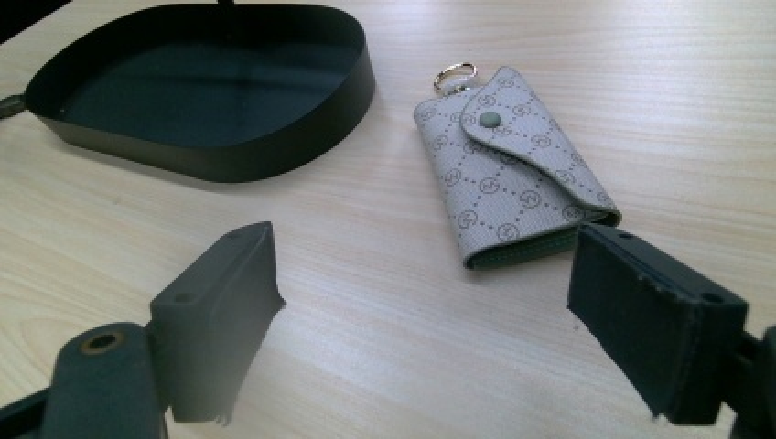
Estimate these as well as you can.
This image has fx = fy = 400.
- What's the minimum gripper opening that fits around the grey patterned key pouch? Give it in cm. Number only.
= 6.0
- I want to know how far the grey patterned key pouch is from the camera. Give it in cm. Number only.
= 16.8
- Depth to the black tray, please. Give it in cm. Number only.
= 30.4
